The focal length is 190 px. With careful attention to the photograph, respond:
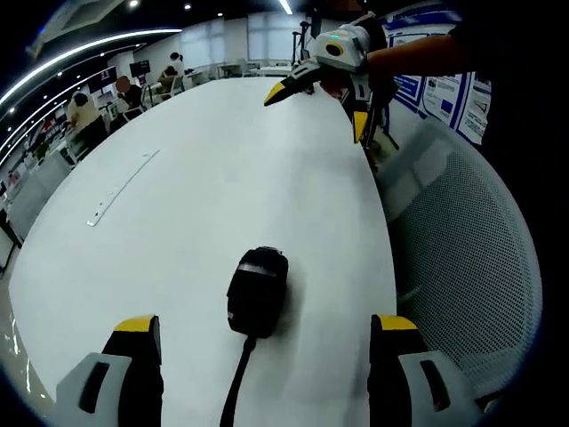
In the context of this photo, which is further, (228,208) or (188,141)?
(188,141)

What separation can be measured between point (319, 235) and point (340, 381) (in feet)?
0.66

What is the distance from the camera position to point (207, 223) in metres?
0.28

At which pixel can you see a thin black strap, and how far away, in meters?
(237, 383), 0.147 meters

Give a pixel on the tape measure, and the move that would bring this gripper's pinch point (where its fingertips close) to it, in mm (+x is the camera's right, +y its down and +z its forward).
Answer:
[258,290], offset (-17, -7, 29)

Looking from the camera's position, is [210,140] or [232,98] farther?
[232,98]

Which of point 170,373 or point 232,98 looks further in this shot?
point 232,98

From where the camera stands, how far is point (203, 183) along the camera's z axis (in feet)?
1.12

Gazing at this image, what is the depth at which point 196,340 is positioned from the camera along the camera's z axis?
0.586 ft

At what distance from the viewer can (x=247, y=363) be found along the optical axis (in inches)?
6.54

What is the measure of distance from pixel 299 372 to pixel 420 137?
1.428 ft

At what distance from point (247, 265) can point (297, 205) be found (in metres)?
0.17

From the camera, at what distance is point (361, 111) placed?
0.22m

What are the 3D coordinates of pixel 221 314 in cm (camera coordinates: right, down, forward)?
(-6.3, 10.5, 20.0)

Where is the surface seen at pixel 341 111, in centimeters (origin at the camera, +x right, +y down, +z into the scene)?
(26.9, -46.0, 62.3)

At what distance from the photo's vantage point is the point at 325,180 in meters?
0.34

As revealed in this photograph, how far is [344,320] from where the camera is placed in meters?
0.19

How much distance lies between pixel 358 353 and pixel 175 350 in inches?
8.54

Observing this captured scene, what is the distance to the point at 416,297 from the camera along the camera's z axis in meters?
0.21
